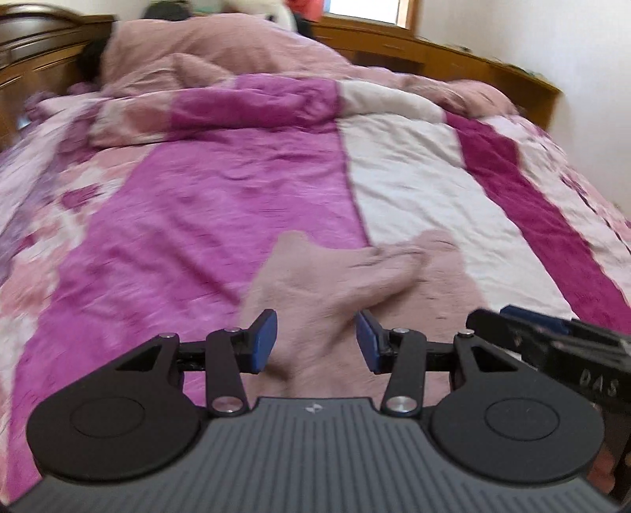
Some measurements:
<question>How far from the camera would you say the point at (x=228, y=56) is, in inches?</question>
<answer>It's roughly 31.8 in from the lens.</answer>
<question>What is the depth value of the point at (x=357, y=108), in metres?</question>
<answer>About 0.631 m.</answer>
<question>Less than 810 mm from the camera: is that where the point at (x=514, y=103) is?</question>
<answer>No</answer>
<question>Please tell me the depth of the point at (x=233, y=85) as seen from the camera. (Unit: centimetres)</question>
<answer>The depth is 64.4 cm.</answer>
